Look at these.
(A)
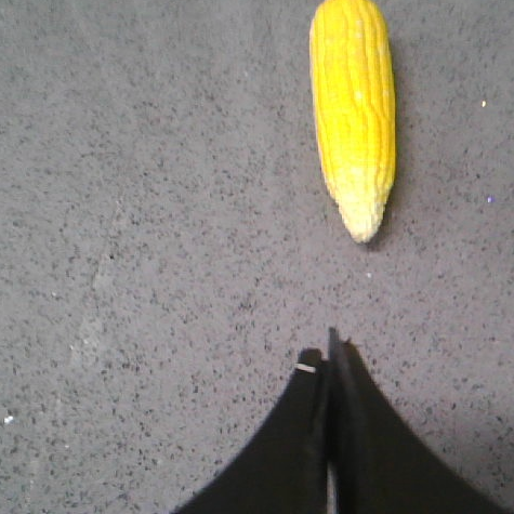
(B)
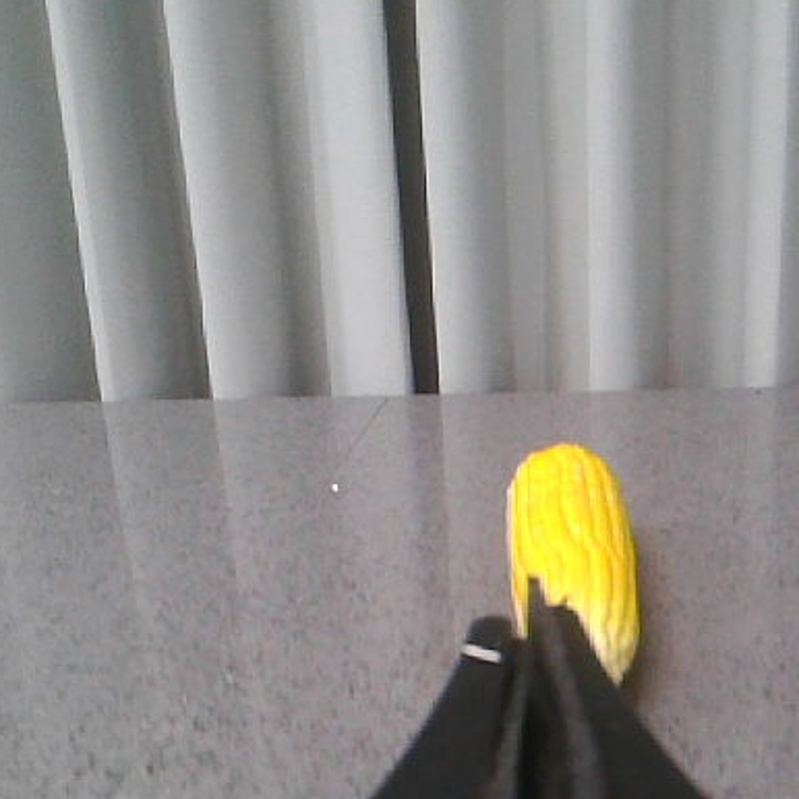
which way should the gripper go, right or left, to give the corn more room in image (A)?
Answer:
Left.
